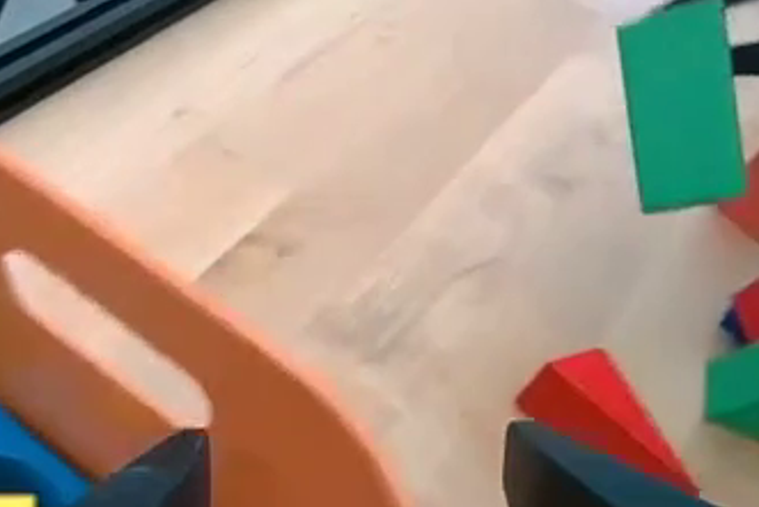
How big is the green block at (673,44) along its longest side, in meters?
About 0.061 meters.
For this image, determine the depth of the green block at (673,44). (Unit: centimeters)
About 23.0 centimeters.
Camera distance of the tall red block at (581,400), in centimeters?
About 26.1 centimeters.
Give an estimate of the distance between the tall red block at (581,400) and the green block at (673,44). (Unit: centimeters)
About 11.9 centimeters.
